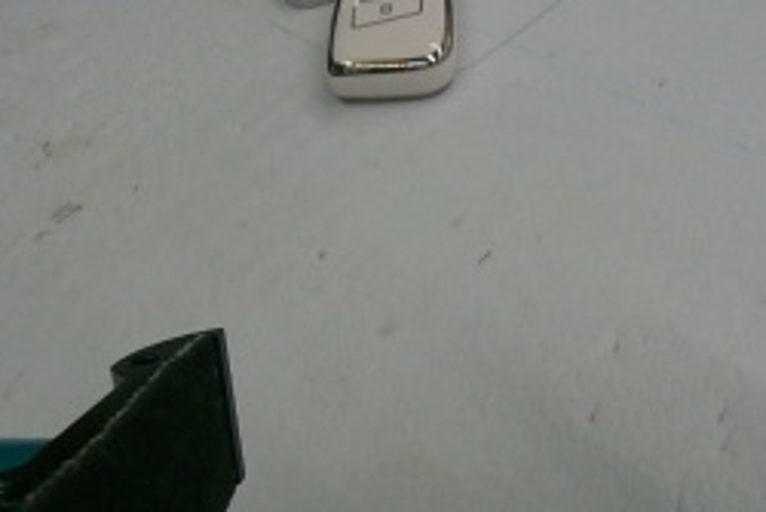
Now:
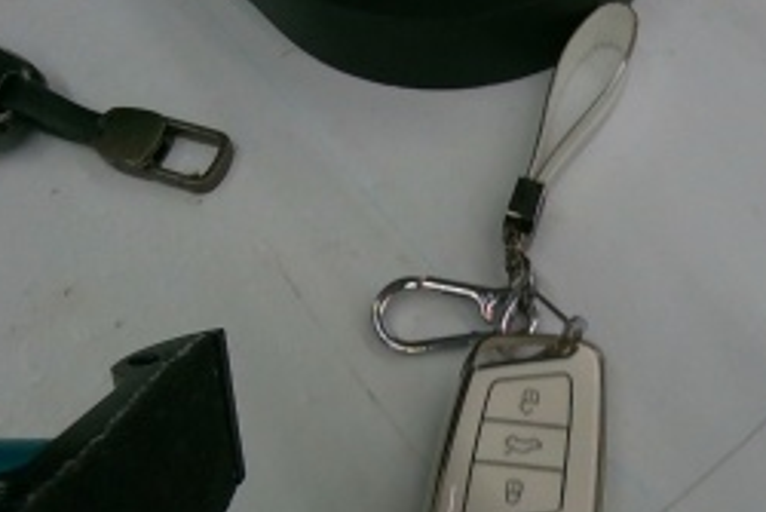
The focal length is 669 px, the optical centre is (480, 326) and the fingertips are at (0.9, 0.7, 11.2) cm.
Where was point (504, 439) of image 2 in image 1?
out of view
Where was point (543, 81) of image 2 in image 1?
out of view
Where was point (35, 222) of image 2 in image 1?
[15, 0]
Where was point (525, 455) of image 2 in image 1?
out of view
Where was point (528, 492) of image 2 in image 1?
[396, 7]
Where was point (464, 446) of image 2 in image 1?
out of view
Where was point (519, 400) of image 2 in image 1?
out of view
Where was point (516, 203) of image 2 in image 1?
out of view
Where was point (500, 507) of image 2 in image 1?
[378, 16]
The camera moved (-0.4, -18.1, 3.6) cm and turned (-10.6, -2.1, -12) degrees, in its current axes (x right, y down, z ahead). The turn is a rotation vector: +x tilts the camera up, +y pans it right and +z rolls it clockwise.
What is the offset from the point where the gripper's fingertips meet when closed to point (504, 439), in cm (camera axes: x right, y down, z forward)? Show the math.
In image 1: out of view, so can't triangulate
Depth by eye ≈ 15.9 cm
Right of the camera = (x − centre x) × depth / focal length = (504 − 480) × 15.9 / 669 = 0.6 cm
Down from the camera = (y − centre y) × depth / focal length = (439 − 326) × 15.9 / 669 = 2.7 cm
Offset = (right, down, depth) − fingertips = (0.6, 2.7, 15.9) − (0.9, 0.7, 11.2) = (-0.3, 2.0, 4.7) cm
Between the fingers? no
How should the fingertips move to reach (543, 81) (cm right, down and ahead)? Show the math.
In image 1: out of view, so can't triangulate
Depth by eye ≈ 22.4 cm
Right of the camera = (x − centre x) × depth / focal length = (543 − 480) × 22.4 / 669 = 2.1 cm
Down from the camera = (y − centre y) × depth / focal length = (81 − 326) × 22.4 / 669 = -8.2 cm
Offset = (right, down, depth) − fingertips = (2.1, -8.2, 22.4) − (0.9, 0.7, 11.2) = (1.2, -8.9, 11.2) cm
Between the fingers? no
